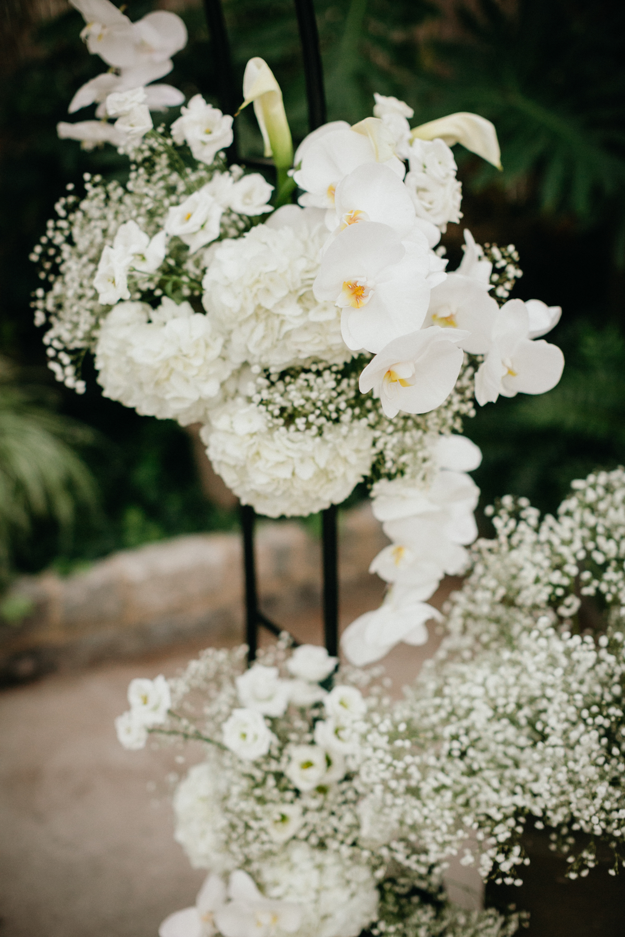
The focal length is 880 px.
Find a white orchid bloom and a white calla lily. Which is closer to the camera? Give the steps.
White orchid bloom: at (377, 284), depth ~ 67.8 cm
White calla lily: at (268, 111), depth ~ 80.3 cm
Depths: 67.8 < 80.3
Closer: white orchid bloom
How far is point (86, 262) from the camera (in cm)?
85.8
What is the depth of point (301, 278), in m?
0.75
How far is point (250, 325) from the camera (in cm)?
76.6
